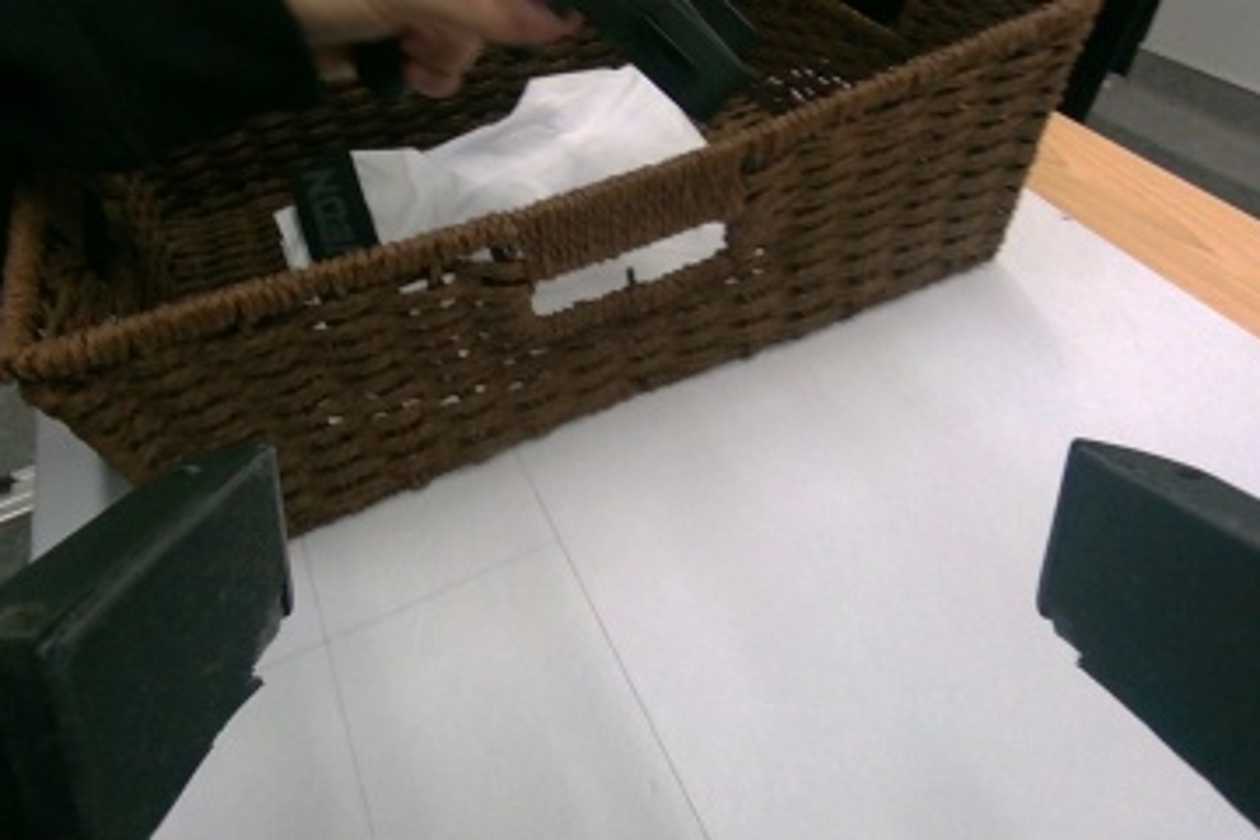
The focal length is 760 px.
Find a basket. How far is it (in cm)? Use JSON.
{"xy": [638, 334], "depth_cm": 30.4}
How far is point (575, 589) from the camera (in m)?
0.277
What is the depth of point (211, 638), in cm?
7.3
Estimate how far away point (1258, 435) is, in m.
0.288
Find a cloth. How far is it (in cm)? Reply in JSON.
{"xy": [530, 148], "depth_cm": 43.4}
